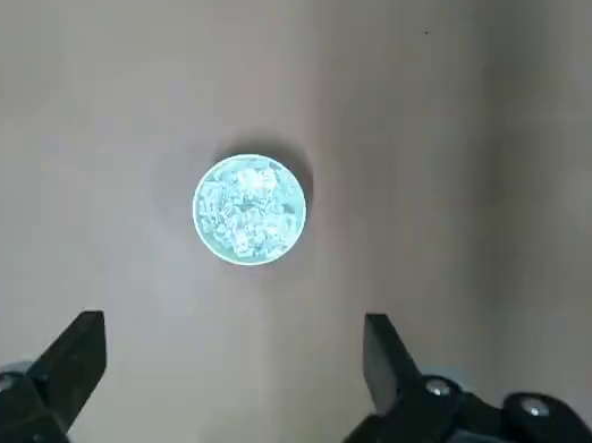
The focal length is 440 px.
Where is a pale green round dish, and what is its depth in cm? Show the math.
Position in the image: (250, 202)
Endpoints: (209, 170), (289, 250)
Size in pixels = √((289 - 209)² + (250 - 170)²) = 113 px
Actual size ≈ 13.6 cm
Distance from the camera = focal length · actual size / size in pixels = 440 · 13.6 / 113 = 53.0 cm
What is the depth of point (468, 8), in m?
0.543
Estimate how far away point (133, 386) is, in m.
0.609
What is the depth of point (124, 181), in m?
0.574
